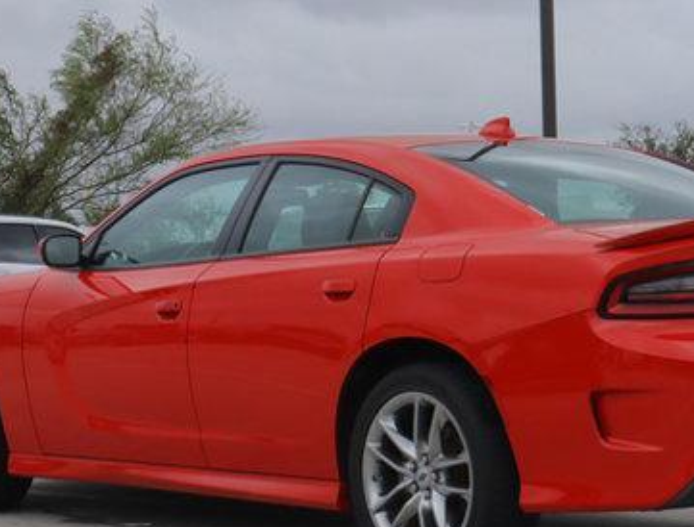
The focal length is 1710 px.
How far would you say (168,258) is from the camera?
23.3 ft

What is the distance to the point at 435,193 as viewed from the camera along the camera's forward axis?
6056mm

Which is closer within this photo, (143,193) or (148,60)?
(143,193)

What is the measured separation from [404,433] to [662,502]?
3.45 feet

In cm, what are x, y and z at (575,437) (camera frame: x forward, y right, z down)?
(536, 72, 55)

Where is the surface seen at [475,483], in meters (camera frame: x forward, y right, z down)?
(5.60, 0.42, 0.72)

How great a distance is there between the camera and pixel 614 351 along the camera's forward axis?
5.26 meters

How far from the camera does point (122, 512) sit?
26.2 ft

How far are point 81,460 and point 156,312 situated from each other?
0.88 meters

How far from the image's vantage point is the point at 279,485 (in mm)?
6401

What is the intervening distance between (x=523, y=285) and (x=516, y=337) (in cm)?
17

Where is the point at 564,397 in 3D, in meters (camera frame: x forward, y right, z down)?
(5.37, 0.68, 0.42)

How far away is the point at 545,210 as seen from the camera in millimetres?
5898

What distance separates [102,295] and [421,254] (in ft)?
6.03

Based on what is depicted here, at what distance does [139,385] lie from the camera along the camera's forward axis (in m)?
6.98

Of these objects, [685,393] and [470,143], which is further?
[470,143]

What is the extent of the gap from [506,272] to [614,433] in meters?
0.64

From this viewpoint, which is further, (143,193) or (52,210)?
(52,210)

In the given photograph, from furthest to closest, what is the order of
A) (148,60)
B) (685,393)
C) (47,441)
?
(148,60), (47,441), (685,393)

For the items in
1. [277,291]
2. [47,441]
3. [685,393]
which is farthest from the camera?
[47,441]

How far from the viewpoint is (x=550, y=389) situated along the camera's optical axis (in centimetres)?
540

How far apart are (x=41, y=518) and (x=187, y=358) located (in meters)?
1.58

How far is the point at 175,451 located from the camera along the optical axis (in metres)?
6.86
